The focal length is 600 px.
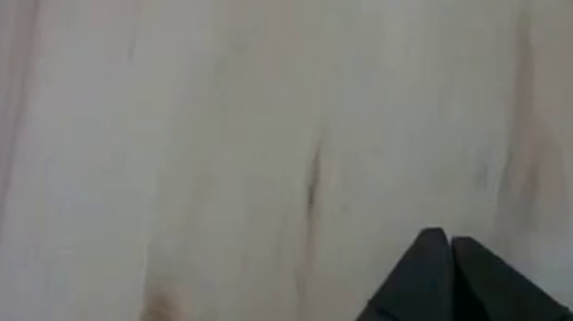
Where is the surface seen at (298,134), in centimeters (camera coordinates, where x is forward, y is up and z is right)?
(11.5, 0.5, 0.3)

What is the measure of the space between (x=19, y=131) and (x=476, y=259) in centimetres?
9.4

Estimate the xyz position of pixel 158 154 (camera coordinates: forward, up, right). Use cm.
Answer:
(12.1, 0.1, -2.4)

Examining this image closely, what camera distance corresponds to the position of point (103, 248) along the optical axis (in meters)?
0.120

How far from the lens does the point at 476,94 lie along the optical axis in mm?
108

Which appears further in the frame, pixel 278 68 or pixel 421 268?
pixel 278 68

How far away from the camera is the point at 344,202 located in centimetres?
10.9

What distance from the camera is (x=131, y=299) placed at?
0.379 feet

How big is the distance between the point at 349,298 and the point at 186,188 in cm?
3.8

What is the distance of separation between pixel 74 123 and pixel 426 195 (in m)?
0.071

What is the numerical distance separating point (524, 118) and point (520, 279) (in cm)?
3.6

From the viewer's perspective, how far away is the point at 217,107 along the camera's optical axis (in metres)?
0.121

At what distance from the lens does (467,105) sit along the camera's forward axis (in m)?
0.108

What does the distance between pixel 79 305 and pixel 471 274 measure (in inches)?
2.88

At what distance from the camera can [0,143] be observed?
13.0cm

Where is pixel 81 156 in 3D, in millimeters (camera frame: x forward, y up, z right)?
(125, 1, -39)

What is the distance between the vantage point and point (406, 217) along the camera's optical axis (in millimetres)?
106

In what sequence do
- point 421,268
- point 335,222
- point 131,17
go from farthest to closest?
1. point 131,17
2. point 335,222
3. point 421,268

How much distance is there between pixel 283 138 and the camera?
0.115 meters

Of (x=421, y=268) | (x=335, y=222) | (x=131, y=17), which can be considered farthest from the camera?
(x=131, y=17)

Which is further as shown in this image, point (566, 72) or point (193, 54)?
point (193, 54)

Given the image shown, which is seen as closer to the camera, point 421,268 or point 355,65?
point 421,268

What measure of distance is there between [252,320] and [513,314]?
52 mm
